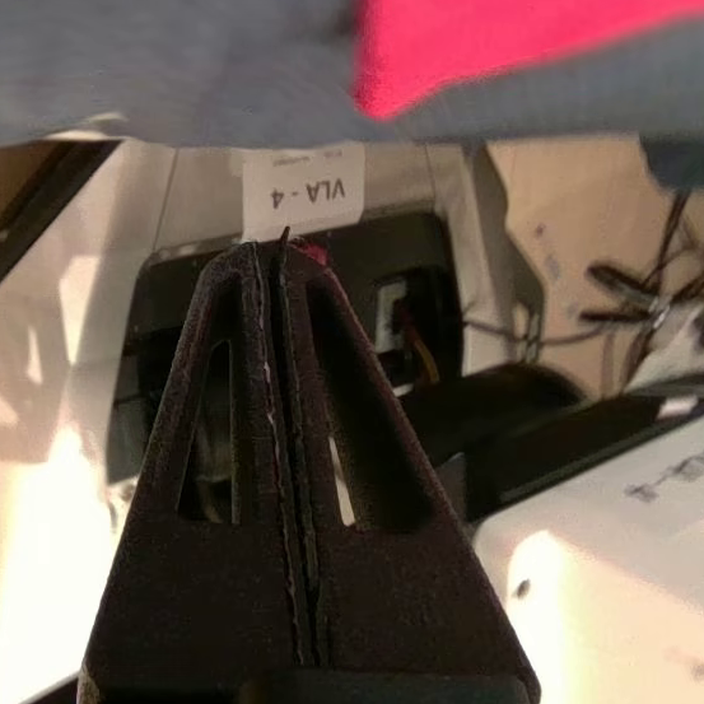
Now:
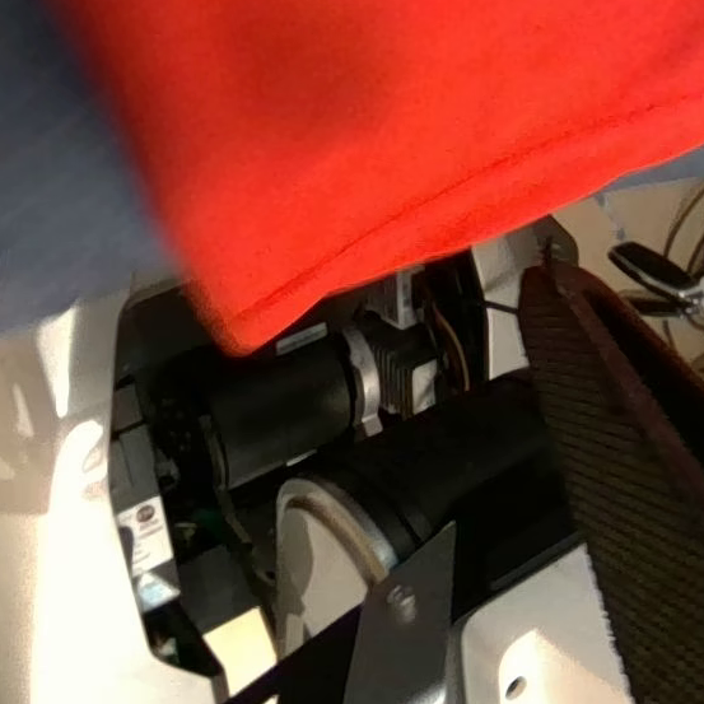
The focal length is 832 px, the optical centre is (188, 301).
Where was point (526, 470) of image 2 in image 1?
[523, 422]
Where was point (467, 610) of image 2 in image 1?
[480, 516]
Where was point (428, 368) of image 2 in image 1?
[404, 387]
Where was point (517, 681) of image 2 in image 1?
[524, 583]
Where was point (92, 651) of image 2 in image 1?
[65, 624]
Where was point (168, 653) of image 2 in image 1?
hidden
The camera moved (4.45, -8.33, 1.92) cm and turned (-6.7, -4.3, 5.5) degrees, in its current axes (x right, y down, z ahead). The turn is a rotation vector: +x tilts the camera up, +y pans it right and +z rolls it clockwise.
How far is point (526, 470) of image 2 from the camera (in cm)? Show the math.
Match in image 1: (523, 422)
Lens distortion: small
With the camera's turn undone = (523, 422) rotated by (6.7, 4.3, -5.5) degrees = (601, 290)
Parallax in y = 290 − 470 = -180 px
Pixels from centre = 290 − 301 = -11 px
Depth = (focal length × move down − pixels from centre × move ahead) ÷ parallax = (832 × (-8.33) − (-11) × 1.92) ÷ (-180) = (-6930.56 − (-21.12)) ÷ (-180) = -6909.44 ÷ (-180) = 38.4 cm
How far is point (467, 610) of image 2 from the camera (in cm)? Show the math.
Match in image 1: (480, 516)
Lens distortion: small
With the camera's turn undone = (480, 516) rotated by (6.7, 4.3, -5.5) degrees = (560, 388)
Parallax in y = 388 − 610 = -222 px
Pixels from centre = 388 − 301 = 87 px
Depth = (focal length × move down − pixels from centre × move ahead) ÷ parallax = (832 × (-8.33) − 87 × 1.92) ÷ (-222) = (-6930.56 − 167.04) ÷ (-222) = -7097.6 ÷ (-222) = 32.0 cm
